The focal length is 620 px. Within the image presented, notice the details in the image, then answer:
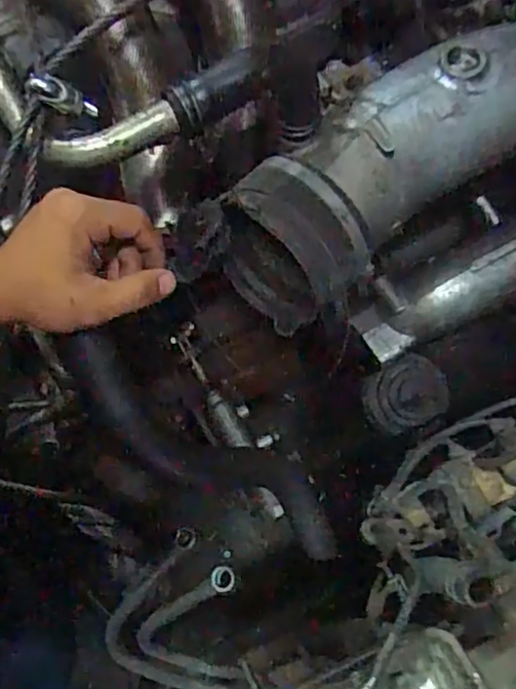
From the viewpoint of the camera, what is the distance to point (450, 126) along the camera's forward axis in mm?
584

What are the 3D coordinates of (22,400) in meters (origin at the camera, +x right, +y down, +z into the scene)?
(-0.268, 0.068, 0.673)

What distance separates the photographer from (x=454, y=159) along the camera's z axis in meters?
0.589

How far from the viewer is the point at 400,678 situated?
466 mm

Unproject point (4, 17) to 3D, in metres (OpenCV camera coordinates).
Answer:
(-0.230, -0.287, 0.571)

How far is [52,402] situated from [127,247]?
1.104 feet

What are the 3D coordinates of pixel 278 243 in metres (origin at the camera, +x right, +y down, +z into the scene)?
(0.016, -0.085, 0.568)

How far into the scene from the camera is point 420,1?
28.29 inches

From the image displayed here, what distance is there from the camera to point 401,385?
0.797m

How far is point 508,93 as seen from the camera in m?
0.593

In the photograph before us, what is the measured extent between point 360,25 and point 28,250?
0.511 m

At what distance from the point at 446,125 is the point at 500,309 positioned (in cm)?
24.3

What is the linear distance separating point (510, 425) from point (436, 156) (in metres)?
0.256

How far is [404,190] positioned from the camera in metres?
0.591

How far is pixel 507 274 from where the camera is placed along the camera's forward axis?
0.707m

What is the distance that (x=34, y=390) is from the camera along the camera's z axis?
67.3 cm

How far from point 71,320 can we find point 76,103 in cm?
18.5
